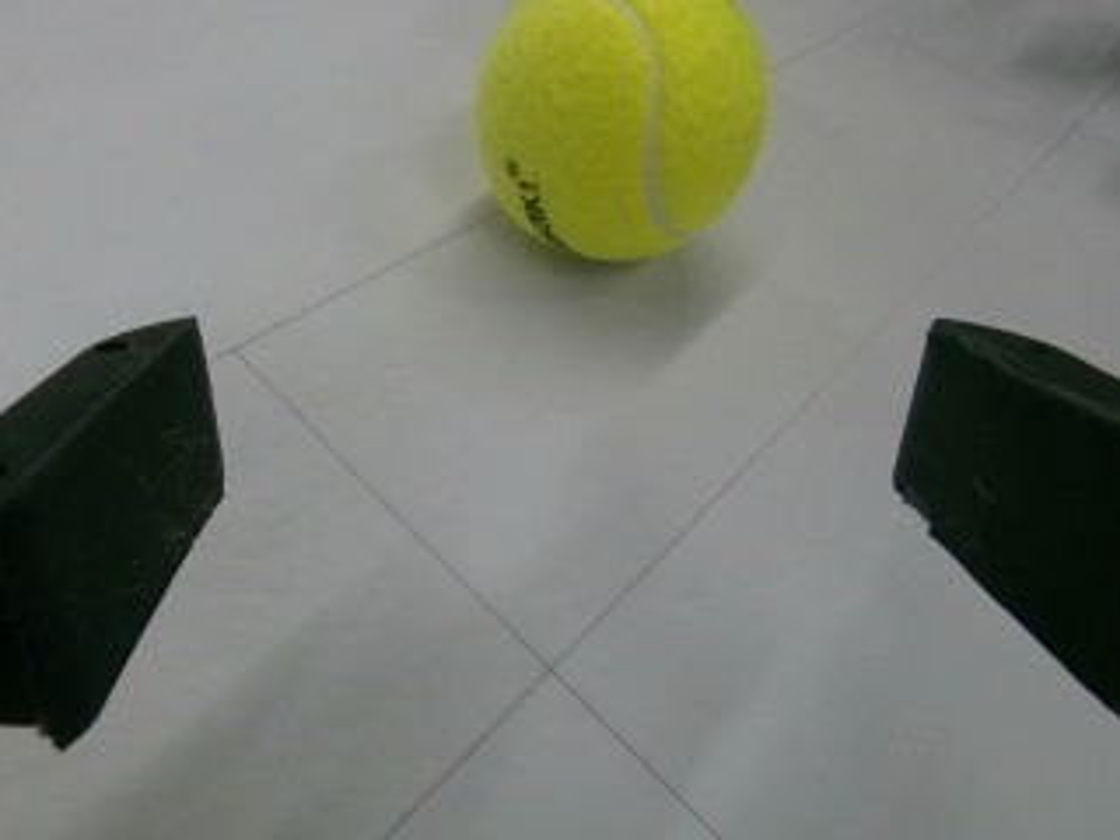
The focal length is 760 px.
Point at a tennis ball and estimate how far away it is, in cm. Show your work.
Location: (621, 99)
Edges: (477, 129), (761, 129)
Size in the image = 761 - 477 = 284 px
True size ≈ 6.1 cm
Distance = focal length · true size / size in the image = 760 · 6.1 / 284 = 16.3 cm
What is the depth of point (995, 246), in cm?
23.2
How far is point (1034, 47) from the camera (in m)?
0.34
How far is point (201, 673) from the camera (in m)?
0.12
